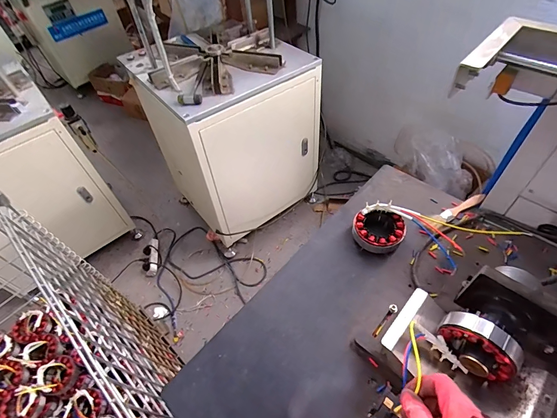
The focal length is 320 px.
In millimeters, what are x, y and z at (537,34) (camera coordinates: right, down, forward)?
(318, -214, 392)

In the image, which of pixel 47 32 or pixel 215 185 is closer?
pixel 215 185

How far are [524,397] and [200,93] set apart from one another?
39.67 inches

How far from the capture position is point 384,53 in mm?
1582

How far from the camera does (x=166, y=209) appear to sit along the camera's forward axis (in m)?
1.647

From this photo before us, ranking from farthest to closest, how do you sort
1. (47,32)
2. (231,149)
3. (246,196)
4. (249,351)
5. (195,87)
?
(47,32) → (246,196) → (231,149) → (195,87) → (249,351)

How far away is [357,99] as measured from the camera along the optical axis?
178.1 centimetres

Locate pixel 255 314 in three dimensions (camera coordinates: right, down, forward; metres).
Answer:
(-0.037, 0.167, 0.508)

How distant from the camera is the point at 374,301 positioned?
0.510 metres

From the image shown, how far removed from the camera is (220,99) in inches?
38.70

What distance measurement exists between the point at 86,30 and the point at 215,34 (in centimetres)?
165.6

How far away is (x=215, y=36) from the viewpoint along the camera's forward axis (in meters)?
1.220

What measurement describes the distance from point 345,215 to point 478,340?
0.300m

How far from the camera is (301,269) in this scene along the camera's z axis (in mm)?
546

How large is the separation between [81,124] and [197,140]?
55.7 cm

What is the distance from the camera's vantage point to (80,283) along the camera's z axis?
82.5 cm

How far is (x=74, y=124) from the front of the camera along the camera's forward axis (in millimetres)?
1180

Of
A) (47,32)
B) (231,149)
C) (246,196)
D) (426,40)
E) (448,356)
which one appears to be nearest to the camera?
(448,356)

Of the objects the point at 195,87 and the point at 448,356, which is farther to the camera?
the point at 195,87

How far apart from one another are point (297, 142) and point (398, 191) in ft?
2.281

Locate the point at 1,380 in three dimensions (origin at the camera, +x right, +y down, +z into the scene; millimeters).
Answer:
(-712, 441, 822)

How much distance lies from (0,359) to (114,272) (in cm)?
66.4
